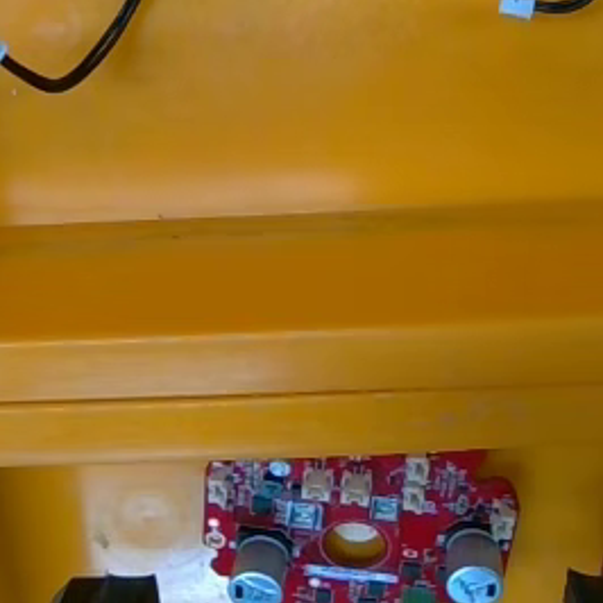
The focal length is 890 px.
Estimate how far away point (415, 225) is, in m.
0.24
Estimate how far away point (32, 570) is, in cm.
28.1
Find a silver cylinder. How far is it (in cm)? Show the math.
Pixel: (474, 570)
Endpoints: (447, 568), (502, 568)
Size in pixels = 502 - 447 = 55 px
Physical size ≈ 1.5 cm
Depth = focal length * physical size / size in pixels = 890 * 1.5 / 55 = 24.3 cm
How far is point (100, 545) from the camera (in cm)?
27.8
